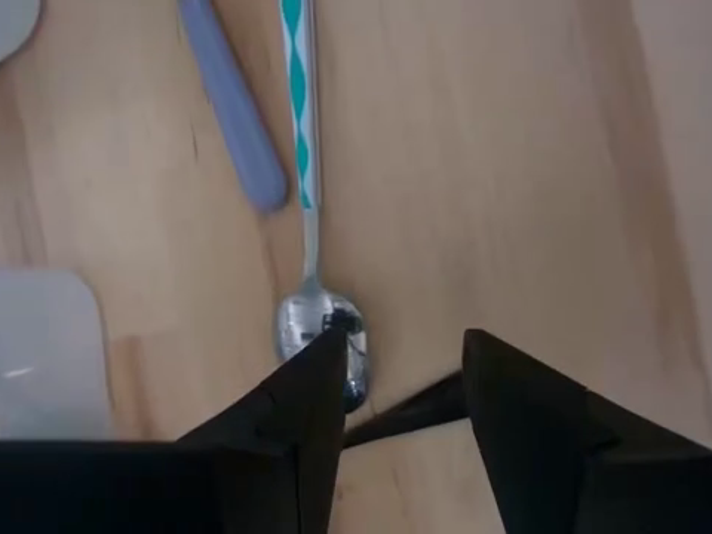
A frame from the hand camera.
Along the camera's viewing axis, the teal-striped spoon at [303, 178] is 0.172 m out.
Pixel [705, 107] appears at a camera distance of 0.133 m.
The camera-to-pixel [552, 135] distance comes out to 0.147 m.
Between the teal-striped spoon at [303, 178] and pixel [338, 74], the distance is 0.038 m.
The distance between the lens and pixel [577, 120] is 0.144 m.
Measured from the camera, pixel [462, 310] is 0.160 m away.
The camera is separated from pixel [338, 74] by 0.170 m.
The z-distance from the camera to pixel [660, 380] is 0.141 m.
